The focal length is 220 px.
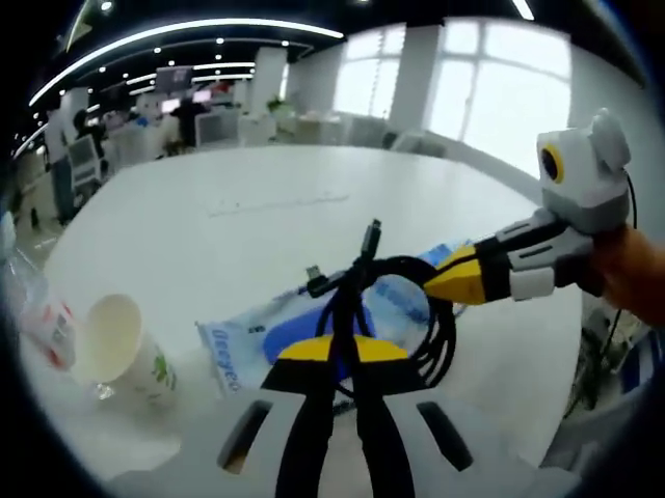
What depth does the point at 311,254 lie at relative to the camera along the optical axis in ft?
0.983

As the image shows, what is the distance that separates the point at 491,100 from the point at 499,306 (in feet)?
8.190

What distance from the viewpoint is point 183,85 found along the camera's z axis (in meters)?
1.755

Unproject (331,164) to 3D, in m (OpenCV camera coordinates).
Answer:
(-0.030, -0.272, 0.724)

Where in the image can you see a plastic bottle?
(36, 316)

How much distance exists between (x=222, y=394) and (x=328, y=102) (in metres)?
4.919

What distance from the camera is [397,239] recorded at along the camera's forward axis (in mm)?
368

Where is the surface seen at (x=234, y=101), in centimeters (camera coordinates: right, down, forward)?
(-257.5, -344.6, 405.6)

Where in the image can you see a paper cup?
[120,342]

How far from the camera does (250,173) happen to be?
54.1 cm

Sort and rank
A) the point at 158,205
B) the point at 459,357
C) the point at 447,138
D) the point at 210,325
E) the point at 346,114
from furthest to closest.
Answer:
the point at 346,114
the point at 447,138
the point at 158,205
the point at 459,357
the point at 210,325

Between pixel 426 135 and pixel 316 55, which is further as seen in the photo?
pixel 316 55

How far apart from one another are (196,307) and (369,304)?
188mm

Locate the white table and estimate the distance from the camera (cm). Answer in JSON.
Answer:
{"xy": [239, 218], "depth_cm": 34.9}

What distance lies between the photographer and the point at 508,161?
164.5 cm

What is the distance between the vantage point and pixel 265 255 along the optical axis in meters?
0.281

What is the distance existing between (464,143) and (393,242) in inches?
94.72

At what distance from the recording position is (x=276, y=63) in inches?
151.53

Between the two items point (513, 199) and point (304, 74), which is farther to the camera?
point (304, 74)

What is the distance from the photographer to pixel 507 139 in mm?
1580
